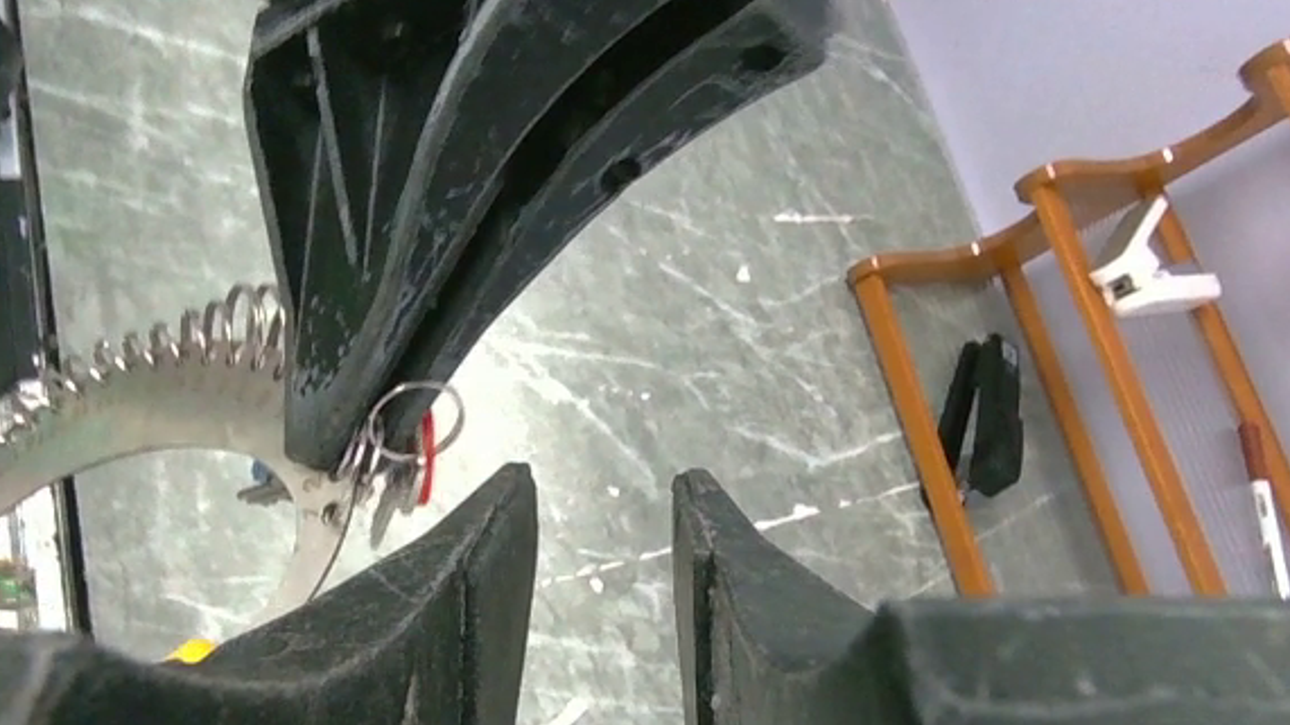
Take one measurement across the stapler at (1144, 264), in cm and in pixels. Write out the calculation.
Actual size ≈ 6.6 cm
Edges: (1119, 224), (1174, 310)
Apparent size = √((1174 − 1119)² + (310 − 224)²) = 102 px
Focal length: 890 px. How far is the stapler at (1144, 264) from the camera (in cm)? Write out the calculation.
Distance from the camera = focal length × actual size ÷ apparent size = 890 × 6.6 ÷ 102 = 57.6 cm
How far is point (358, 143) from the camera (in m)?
0.16
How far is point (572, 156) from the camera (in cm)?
15.1
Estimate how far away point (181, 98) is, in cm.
51.8
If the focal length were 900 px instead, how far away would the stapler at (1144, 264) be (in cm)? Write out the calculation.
Distance from the camera = focal length × actual size ÷ apparent size = 900 × 6.6 ÷ 102 = 58.2 cm
